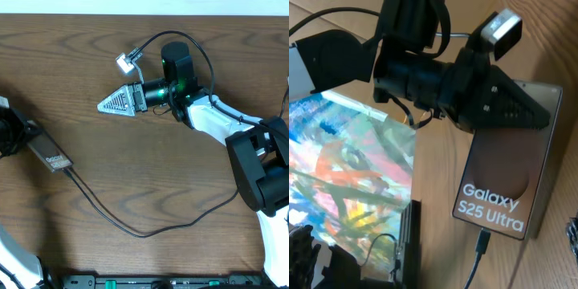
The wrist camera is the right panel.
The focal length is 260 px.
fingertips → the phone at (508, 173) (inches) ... 7.3
